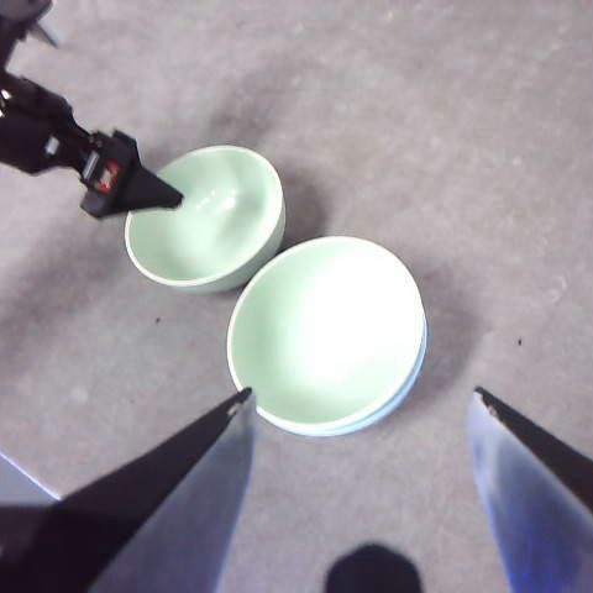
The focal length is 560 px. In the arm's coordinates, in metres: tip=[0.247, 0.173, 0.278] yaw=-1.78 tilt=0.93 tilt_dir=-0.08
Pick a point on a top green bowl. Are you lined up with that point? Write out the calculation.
Top green bowl: pixel (208, 246)
Going straight down, the gripper lands at: (430, 550)
Offset right in the image ≈ -0.186 m
Offset up in the image ≈ 0.251 m
Image right, in the arm's axes = (cos(yaw), sin(yaw)) = (cos(-1.78), sin(-1.78)) = (-0.208, -0.978)
Image up, in the arm's axes = (-sin(yaw), cos(yaw)) = (0.978, -0.208)
Move = offset right × image right + offset up × image up = -0.186 × (-0.208, -0.978) + 0.251 × (0.978, -0.208) = (0.284, 0.130) m
Target = tip + move = (0.247, 0.173) + (0.284, 0.130) = (0.531, 0.303) m
Length of the move = √(0.284² + 0.130²) = 0.312 m
Lined up (within 0.02 m)? 0.312 ≥ 0.02, so no
